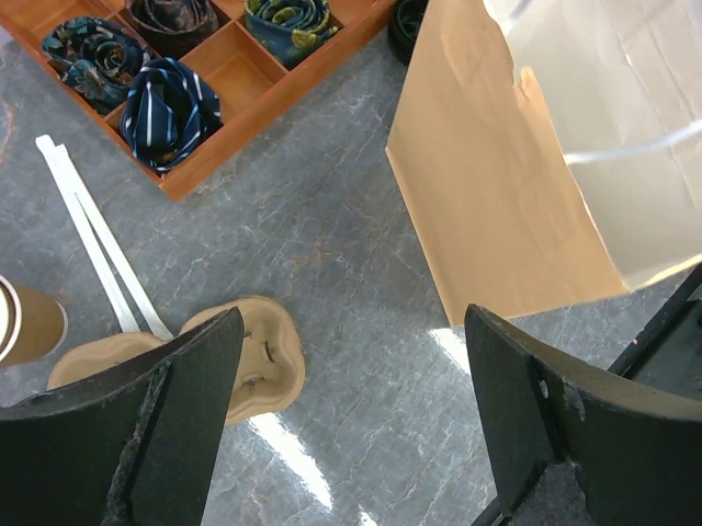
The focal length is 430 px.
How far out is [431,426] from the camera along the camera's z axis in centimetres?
43.1

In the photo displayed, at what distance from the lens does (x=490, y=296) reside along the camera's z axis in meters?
0.329

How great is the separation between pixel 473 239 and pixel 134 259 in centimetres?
33.3

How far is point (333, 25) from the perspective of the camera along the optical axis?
0.459 m

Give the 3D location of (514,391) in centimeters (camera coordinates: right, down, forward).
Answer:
(3.8, 3.1, 10.3)

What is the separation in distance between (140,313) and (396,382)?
264mm

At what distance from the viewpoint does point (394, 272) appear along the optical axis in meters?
0.457

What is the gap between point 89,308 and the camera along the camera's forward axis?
421 mm

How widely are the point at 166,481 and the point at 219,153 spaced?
15.73 inches

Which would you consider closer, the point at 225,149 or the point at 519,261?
the point at 519,261

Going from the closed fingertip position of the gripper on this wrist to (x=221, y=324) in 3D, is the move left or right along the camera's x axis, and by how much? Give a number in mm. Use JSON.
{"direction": "left", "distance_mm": 38}

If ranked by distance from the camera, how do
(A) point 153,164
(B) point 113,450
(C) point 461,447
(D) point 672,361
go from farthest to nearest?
(D) point 672,361 → (C) point 461,447 → (A) point 153,164 → (B) point 113,450

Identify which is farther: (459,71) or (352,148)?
(352,148)

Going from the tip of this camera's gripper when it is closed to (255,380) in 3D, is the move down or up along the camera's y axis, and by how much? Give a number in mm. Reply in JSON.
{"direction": "down", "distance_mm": 94}

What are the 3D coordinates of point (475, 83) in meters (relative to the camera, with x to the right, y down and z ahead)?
(0.069, -0.106, 0.251)

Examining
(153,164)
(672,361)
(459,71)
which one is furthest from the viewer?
(672,361)

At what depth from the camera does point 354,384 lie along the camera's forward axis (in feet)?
1.417

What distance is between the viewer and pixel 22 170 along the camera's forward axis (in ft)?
1.444

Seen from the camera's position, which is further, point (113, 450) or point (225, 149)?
point (225, 149)

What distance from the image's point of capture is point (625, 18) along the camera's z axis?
262mm

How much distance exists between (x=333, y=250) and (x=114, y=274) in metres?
0.222

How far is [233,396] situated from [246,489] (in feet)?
0.305

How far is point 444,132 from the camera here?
0.311 meters

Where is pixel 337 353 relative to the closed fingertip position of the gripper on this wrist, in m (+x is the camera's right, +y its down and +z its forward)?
(-0.019, 0.071, 0.287)

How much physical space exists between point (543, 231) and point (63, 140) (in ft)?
1.572

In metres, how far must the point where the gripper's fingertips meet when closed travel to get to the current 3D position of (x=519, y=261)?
0.162

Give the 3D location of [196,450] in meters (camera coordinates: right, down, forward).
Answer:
(-0.040, 0.046, 0.106)
